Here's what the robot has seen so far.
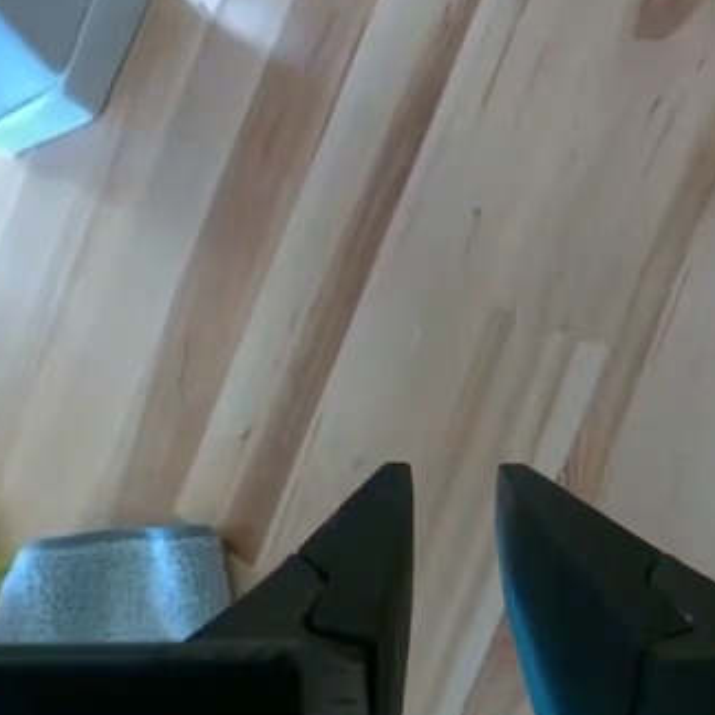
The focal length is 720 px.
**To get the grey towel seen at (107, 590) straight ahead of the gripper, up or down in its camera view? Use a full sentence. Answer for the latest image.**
In the wrist camera image, pointing straight at the grey towel seen at (107, 590) requires the gripper to move down.

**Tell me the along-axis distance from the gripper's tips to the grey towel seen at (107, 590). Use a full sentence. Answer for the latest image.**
Only counting the approach direction, the grey towel seen at (107, 590) is forward of the fingertip plane by 12.9 centimetres.

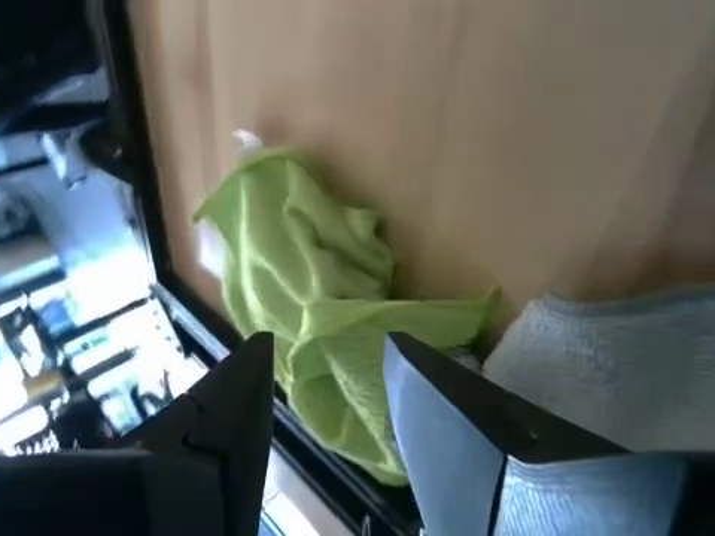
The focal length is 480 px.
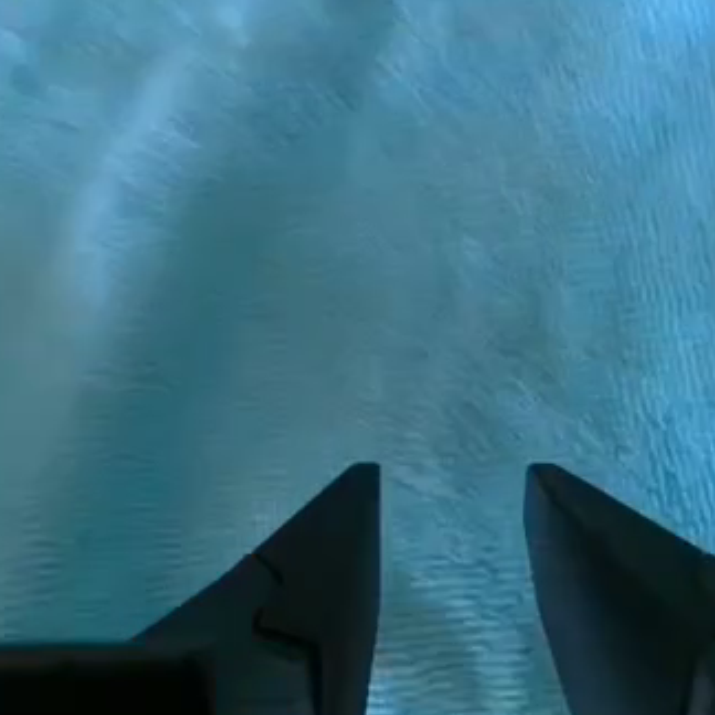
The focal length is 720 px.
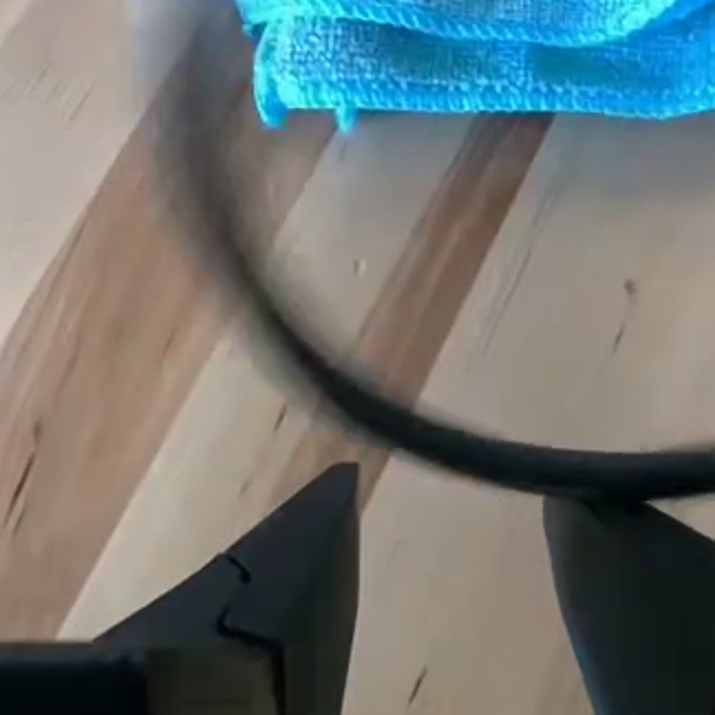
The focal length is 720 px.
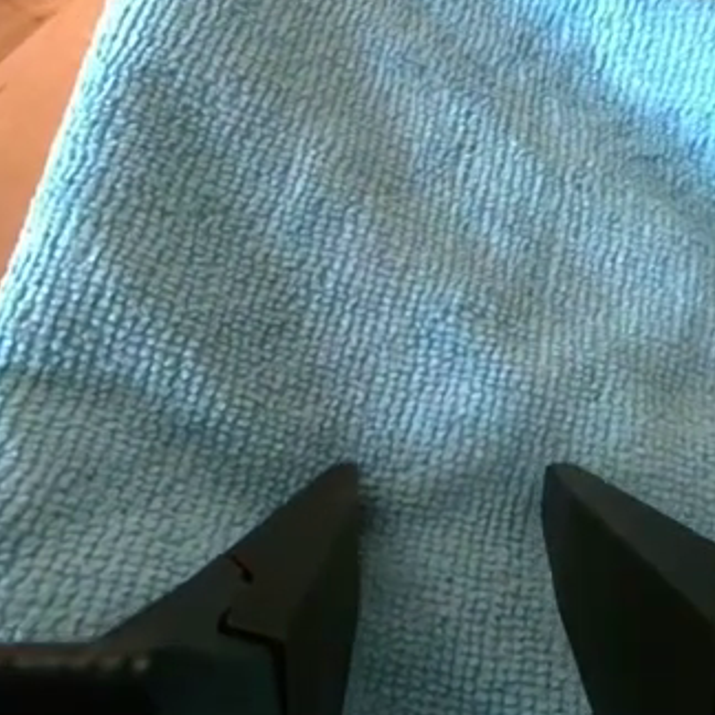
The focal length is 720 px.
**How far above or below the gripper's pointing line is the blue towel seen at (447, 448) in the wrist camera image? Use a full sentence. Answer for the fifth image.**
To bring the jaws onto the blue towel seen at (447, 448) vertically in the wrist view, the gripper should travel 0.4 centimetres up.

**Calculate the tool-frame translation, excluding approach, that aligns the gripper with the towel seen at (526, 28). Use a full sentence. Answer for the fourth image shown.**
Lining up the fingers on the towel seen at (526, 28) means moving them 1.6 centimetres to the right and 7.3 centimetres up.

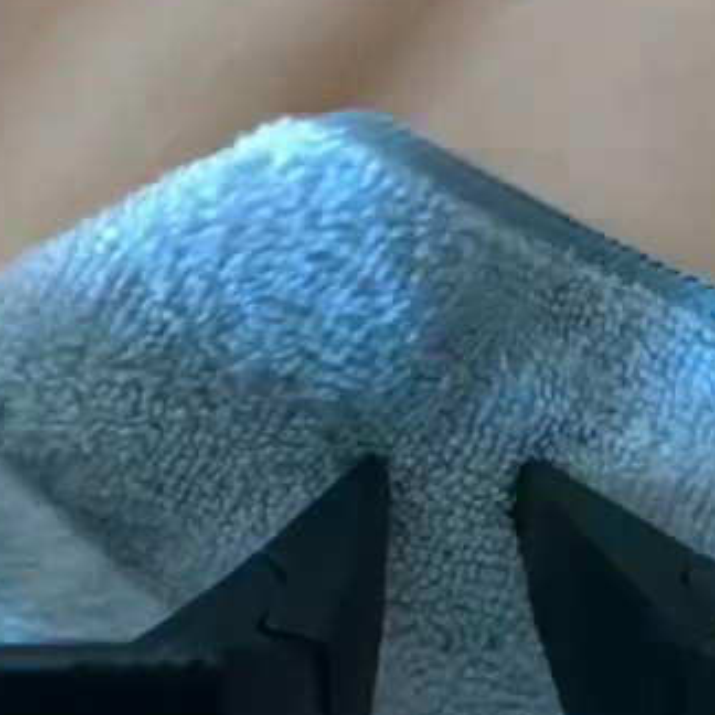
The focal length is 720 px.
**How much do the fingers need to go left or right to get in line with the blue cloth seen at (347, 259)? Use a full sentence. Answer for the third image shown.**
The off-center distance of the blue cloth seen at (347, 259) from the gripper centerline is 2.0 centimetres to the left.

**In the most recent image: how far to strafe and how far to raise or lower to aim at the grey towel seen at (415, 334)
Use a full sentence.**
The in-plane displacement between the gripper axis and the grey towel seen at (415, 334) amounts to 0.8 centimetres to the left and 2.6 centimetres up.

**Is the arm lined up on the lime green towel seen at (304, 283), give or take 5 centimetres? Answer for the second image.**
yes

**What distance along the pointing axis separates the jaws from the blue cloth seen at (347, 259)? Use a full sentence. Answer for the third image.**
Along the tool axis, the blue cloth seen at (347, 259) sits beyond the tool tip by 3.8 centimetres.

